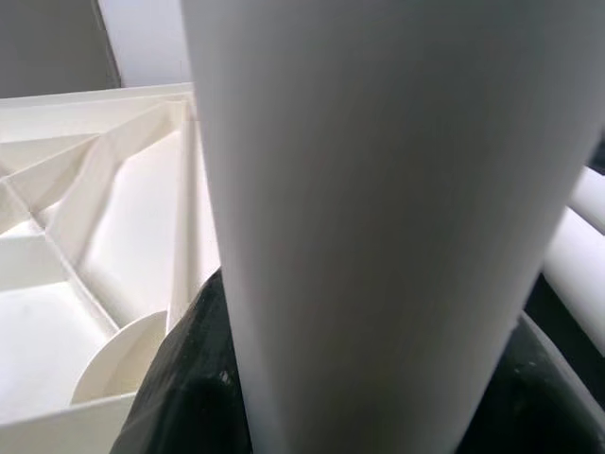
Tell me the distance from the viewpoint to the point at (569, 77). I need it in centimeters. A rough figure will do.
4
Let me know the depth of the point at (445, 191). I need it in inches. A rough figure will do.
2
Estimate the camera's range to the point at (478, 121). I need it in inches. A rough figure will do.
2
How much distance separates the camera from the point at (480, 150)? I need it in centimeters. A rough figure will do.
5
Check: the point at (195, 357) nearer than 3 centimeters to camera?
no
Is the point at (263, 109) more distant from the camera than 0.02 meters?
yes
